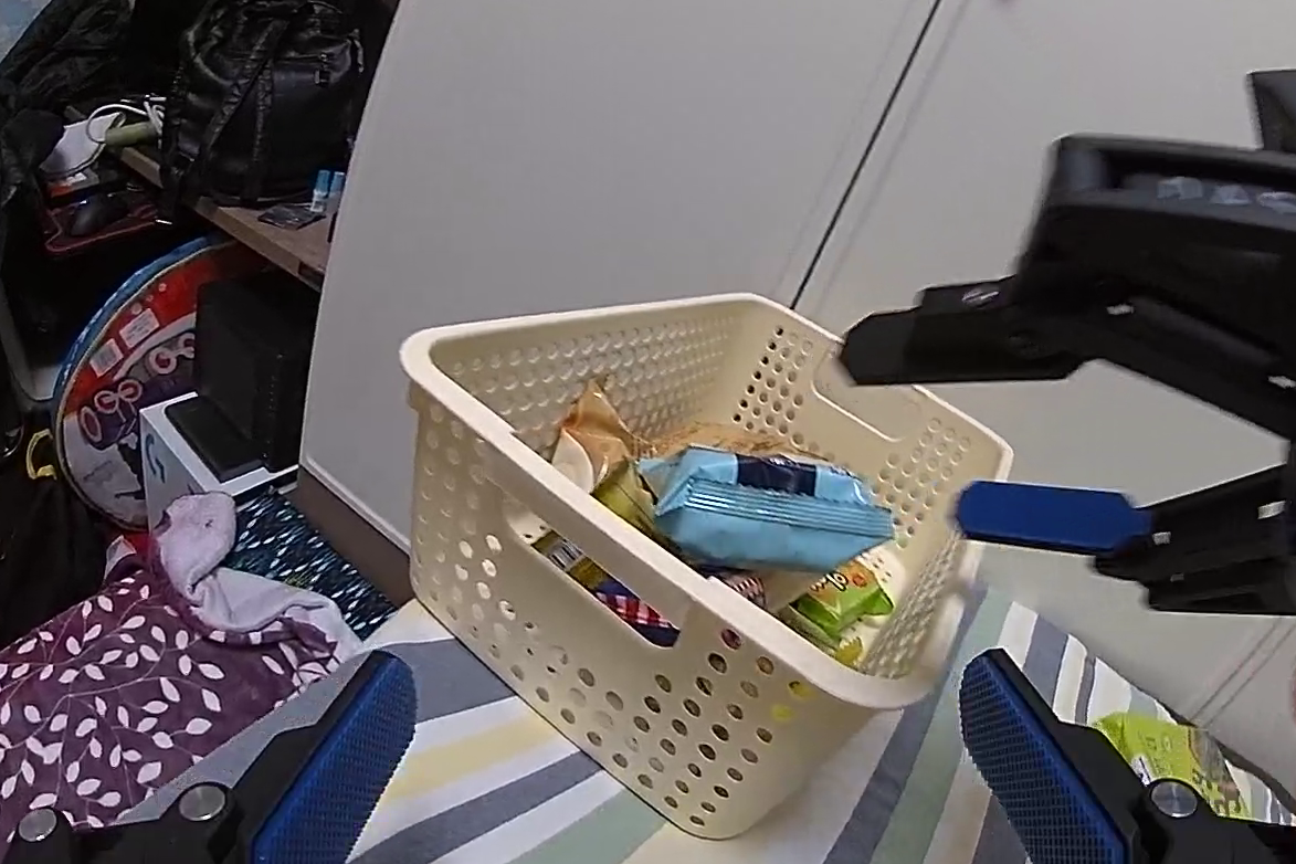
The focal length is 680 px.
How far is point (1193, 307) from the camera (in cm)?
8.4
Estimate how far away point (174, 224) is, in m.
0.710
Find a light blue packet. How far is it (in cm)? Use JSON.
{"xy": [723, 508], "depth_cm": 21.1}
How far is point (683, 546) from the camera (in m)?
0.216
